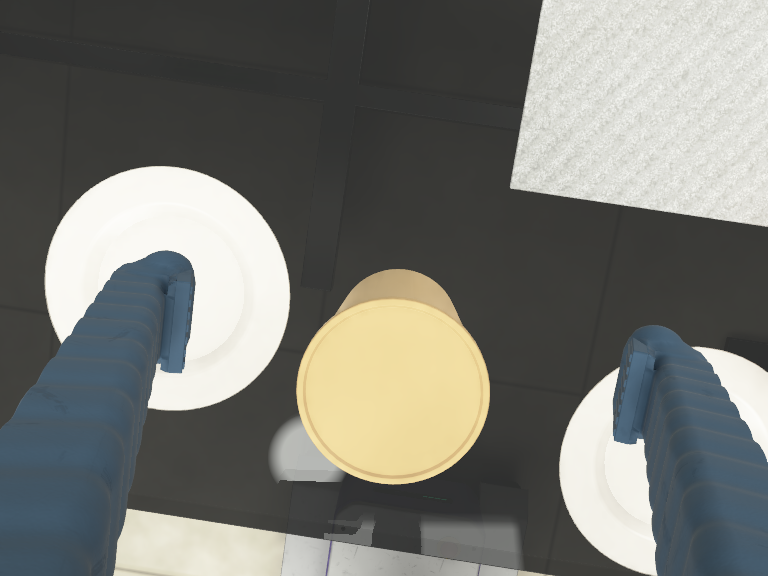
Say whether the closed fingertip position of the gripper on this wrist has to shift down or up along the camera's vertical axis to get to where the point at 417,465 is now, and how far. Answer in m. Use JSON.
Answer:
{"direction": "down", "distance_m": 0.112}

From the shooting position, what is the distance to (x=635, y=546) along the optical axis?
2.370ft

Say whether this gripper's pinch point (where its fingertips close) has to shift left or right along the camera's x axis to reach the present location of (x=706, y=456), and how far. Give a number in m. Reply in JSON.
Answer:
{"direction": "right", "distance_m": 0.067}

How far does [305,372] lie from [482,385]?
0.431 ft

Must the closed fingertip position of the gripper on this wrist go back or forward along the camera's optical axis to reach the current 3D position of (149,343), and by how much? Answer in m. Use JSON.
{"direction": "back", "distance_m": 0.109}

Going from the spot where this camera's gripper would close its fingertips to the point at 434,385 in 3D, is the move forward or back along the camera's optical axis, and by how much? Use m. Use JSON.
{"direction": "forward", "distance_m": 0.190}

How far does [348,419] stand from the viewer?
499 mm

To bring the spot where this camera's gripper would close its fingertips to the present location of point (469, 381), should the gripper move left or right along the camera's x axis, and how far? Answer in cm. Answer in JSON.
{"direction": "right", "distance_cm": 5.4}

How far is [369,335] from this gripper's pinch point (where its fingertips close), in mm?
187

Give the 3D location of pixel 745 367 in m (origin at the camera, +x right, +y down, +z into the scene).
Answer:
(0.373, 0.082, 0.684)

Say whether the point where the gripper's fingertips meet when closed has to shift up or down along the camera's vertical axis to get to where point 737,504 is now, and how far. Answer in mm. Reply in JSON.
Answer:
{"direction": "down", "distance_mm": 20}

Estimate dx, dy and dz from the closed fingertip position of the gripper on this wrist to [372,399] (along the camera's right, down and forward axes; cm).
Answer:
(-1.8, 6.0, 19.4)

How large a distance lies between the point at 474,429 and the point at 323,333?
13.3 centimetres

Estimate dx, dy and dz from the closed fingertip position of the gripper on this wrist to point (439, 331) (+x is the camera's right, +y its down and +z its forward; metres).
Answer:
(0.031, 0.009, 0.183)

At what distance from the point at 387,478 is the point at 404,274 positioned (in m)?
0.22

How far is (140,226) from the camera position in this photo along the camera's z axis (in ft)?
2.29

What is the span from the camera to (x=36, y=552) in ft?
0.28

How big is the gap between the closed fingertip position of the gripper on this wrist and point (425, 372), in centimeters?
19.4

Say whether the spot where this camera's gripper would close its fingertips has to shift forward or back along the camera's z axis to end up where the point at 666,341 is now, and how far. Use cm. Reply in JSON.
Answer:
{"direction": "back", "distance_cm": 2.7}

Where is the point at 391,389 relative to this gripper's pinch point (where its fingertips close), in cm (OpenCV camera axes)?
(-0.4, 5.3, 19.2)
